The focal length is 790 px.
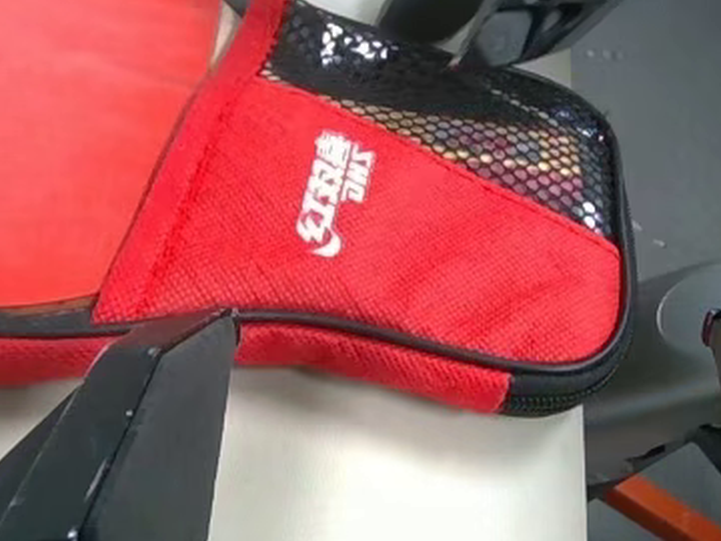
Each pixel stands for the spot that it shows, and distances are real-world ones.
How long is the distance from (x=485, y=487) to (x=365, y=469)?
30 mm

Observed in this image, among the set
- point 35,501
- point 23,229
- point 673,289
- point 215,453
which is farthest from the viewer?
point 673,289

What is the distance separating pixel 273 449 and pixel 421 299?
0.160 ft

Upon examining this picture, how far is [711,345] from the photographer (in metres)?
0.106

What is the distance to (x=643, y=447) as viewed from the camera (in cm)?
46.2

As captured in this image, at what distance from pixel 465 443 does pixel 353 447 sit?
29 millimetres

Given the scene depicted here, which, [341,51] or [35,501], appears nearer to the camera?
[35,501]

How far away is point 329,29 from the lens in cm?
23.2

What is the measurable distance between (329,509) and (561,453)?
0.062 meters

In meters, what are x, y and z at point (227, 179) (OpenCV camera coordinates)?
(-0.031, -0.022, 0.189)

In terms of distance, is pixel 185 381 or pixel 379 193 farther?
pixel 379 193

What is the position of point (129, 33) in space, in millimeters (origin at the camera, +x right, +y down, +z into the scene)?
(-62, -65, 217)

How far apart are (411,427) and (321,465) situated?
25mm

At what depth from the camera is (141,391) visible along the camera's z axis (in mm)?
74

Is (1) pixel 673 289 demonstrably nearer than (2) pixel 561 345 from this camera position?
No

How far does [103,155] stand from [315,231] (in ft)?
0.175

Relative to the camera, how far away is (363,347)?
179 mm

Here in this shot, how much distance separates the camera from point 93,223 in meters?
0.178

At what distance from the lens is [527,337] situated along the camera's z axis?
0.620 feet

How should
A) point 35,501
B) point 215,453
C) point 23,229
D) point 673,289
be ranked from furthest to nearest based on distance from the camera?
point 673,289 → point 23,229 → point 215,453 → point 35,501

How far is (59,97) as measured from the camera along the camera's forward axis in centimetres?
19.7

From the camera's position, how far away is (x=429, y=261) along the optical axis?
19.4 cm

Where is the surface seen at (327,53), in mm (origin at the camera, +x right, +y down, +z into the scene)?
(-9, -62, 226)
